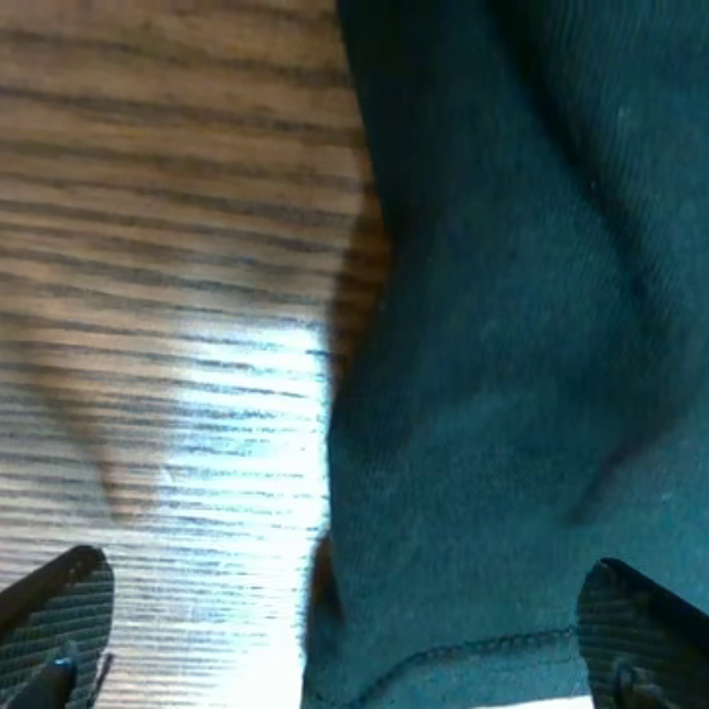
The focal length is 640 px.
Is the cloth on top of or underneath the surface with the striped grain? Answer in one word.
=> On
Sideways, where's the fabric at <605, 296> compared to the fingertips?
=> 34 mm to the right.
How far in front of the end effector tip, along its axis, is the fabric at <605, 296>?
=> 7 mm.
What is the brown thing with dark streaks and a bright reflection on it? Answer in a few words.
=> A wood-grain surface
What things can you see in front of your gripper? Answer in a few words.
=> Dark teal fabric, wood-grain surface
